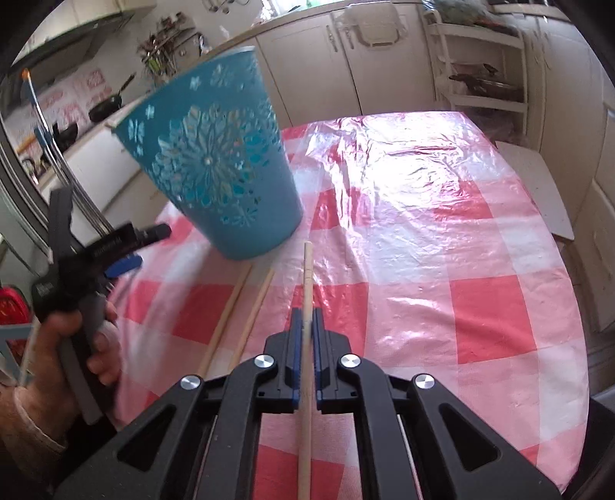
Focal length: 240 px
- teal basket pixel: (x=215, y=165)
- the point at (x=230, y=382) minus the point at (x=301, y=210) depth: -15.8 cm
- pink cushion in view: no
